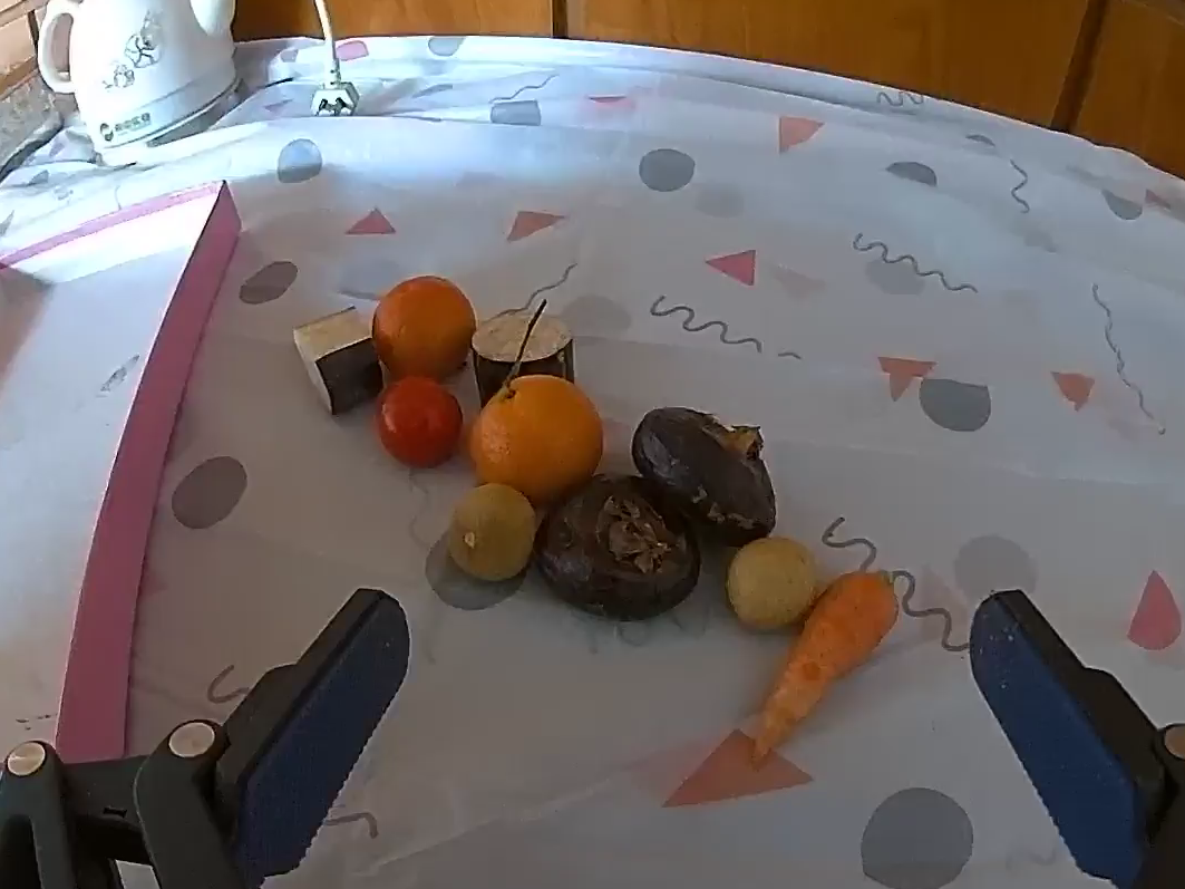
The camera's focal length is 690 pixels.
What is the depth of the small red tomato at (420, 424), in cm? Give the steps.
Actual size ≈ 2.9 cm
Edge pixels: (420, 377), (420, 469)
Size in pixels = 469 − 377 = 92 px
Distance = focal length × actual size / size in pixels = 690 × 2.9 / 92 = 21.8 cm
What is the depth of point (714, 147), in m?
0.360
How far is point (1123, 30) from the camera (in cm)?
36.7
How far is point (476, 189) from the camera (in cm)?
34.0
